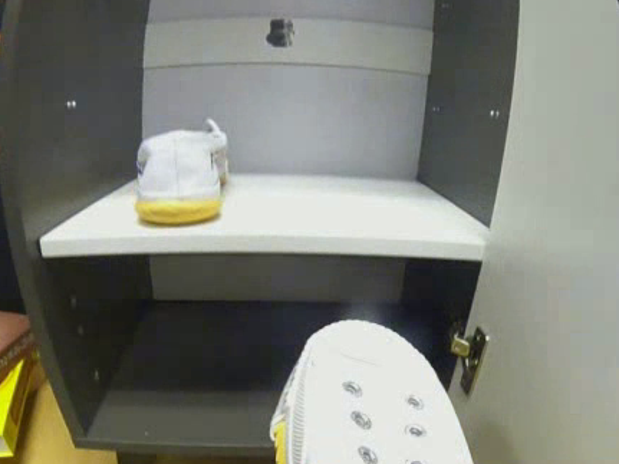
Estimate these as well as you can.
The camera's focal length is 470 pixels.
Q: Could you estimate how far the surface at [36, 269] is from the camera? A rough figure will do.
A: 29cm.
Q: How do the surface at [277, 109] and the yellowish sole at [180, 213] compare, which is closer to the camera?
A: The yellowish sole at [180, 213], it seems.
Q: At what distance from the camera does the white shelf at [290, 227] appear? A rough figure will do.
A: 32cm or so.
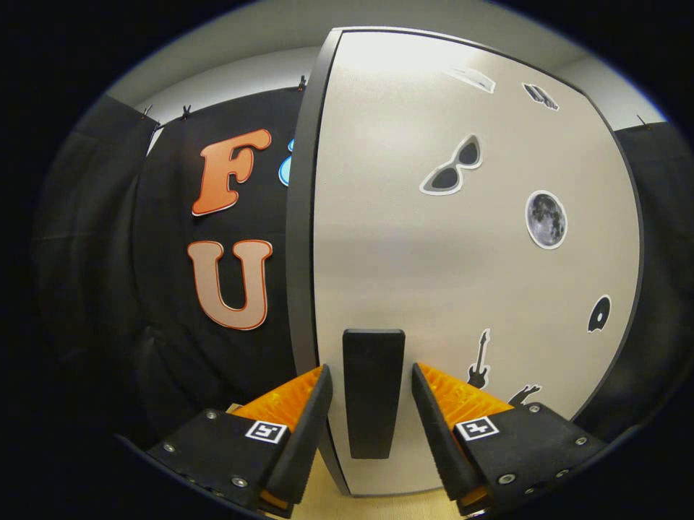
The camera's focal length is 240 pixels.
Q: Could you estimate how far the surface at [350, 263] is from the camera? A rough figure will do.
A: 14cm.
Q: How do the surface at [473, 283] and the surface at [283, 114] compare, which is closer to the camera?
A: The surface at [473, 283], it seems.
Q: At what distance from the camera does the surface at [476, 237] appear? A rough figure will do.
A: 13cm or so.
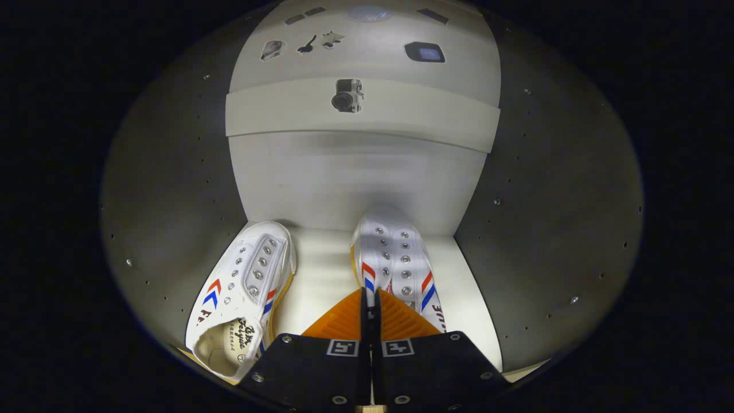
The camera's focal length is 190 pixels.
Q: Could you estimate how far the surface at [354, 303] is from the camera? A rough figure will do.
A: 12cm.
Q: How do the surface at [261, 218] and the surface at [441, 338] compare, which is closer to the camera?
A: The surface at [441, 338], it seems.
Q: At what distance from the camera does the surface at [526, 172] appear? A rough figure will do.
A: 13cm or so.
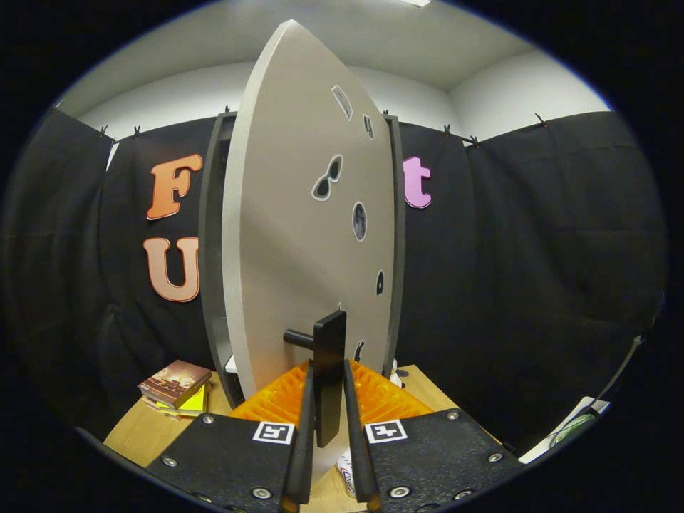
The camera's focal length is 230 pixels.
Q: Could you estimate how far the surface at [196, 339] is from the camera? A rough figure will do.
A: 69cm.
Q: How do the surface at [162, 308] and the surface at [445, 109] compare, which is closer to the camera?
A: The surface at [162, 308], it seems.
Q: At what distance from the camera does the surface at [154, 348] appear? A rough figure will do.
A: 66cm or so.
